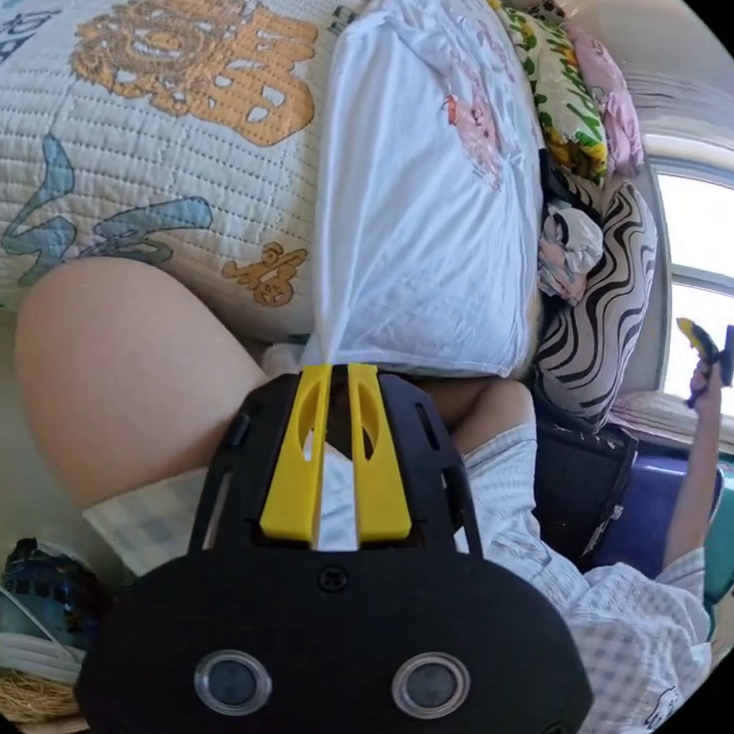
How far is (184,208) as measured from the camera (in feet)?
0.395

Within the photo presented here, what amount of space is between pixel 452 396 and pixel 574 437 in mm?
408

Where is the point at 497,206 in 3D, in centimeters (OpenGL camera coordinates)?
(21.4, 25.2, -37.9)

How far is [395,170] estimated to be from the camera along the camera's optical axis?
21.7 cm

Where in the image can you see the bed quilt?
(156, 120)

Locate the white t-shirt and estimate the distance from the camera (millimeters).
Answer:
(426, 231), 260 millimeters

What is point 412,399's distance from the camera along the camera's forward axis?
0.331 ft

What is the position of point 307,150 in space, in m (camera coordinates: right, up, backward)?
(-0.038, 0.151, -0.157)

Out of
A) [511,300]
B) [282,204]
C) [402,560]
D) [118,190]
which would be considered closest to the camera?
[402,560]

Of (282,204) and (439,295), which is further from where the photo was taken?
(439,295)

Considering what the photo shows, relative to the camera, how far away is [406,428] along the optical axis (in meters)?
0.089

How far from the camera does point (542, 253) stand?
64.5 centimetres

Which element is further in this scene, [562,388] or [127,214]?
[562,388]

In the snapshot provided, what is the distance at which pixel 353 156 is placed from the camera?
181 millimetres

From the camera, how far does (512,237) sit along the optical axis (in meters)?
0.444

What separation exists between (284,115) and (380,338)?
0.725ft

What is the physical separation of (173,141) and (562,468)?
0.915m

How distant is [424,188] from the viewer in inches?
9.67

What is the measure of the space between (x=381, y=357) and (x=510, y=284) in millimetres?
306
